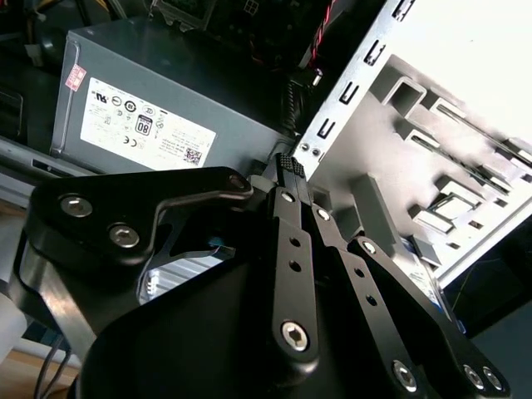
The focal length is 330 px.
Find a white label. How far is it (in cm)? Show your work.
Pixel: (128, 126)
Opposite edges: (85, 107), (205, 159)
Apparent size = sqrt((205 - 85)^2 + (159 - 107)^2) = 131 px
Real size: about 7.7 cm
Depth = focal length * real size / apparent size = 330 * 7.7 / 131 = 19.4 cm
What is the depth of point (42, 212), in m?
0.068
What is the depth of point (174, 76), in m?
0.193
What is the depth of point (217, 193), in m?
0.103
